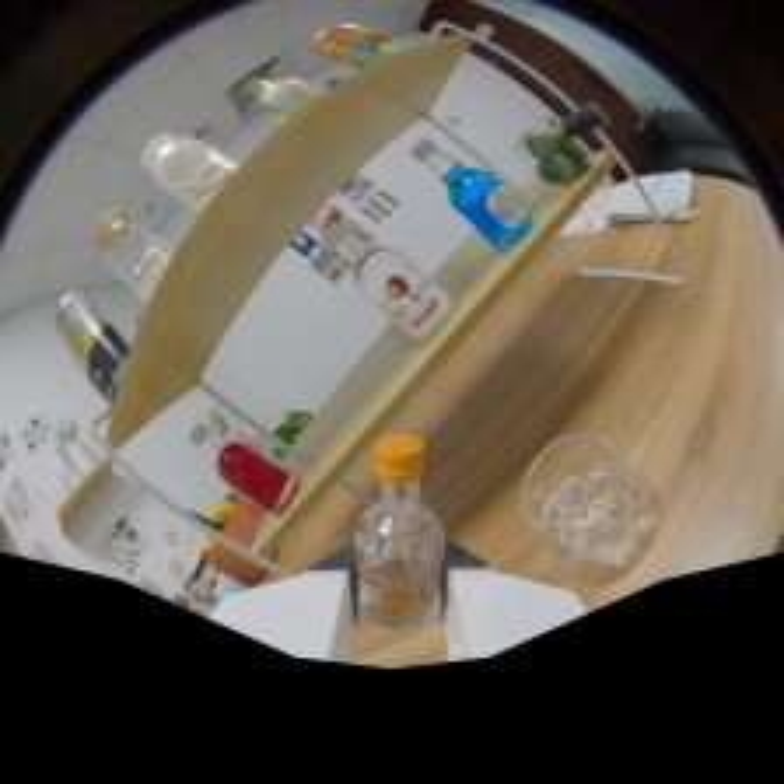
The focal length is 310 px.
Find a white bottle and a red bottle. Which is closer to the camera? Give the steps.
White bottle: pixel (386, 278), depth ≈ 17.7 cm
Red bottle: pixel (250, 474), depth ≈ 21.3 cm
Depths: 17.7 < 21.3
Closer: white bottle
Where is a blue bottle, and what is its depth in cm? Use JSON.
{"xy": [477, 194], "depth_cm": 16.4}
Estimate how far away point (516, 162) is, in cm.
166.5
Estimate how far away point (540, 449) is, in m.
0.265
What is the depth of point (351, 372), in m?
0.365
